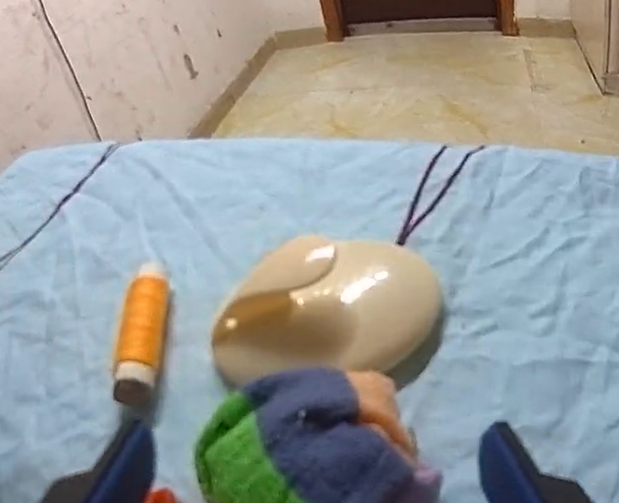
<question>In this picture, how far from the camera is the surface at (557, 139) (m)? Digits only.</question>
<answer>1.47</answer>
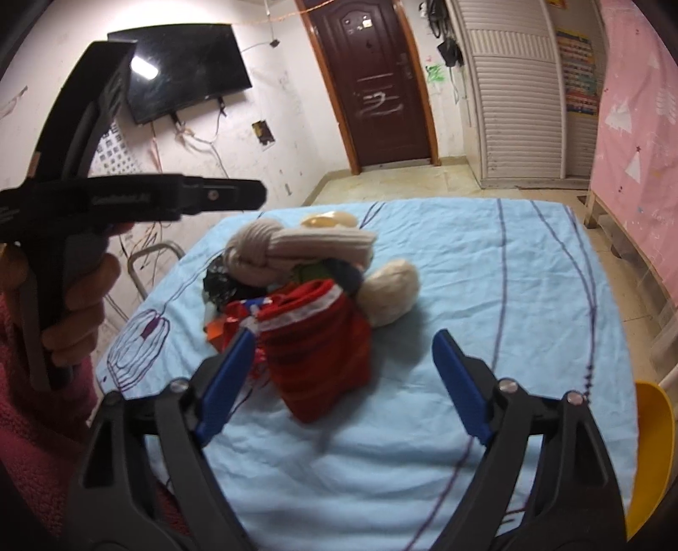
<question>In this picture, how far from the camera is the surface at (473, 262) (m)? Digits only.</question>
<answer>0.22</answer>
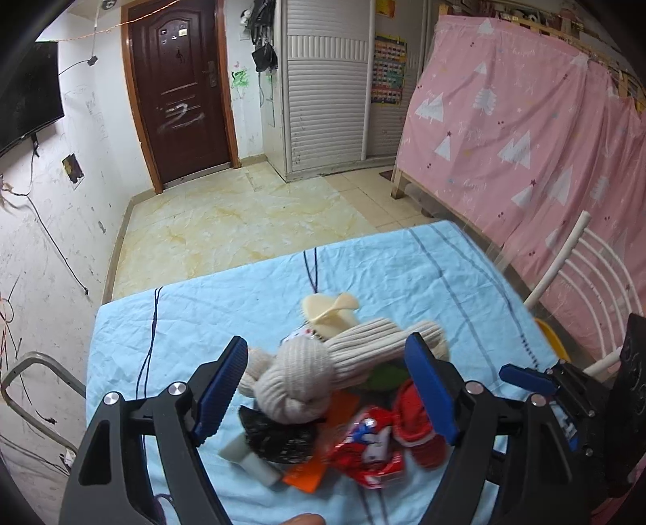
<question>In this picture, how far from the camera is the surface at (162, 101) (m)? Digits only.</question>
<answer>1.40</answer>
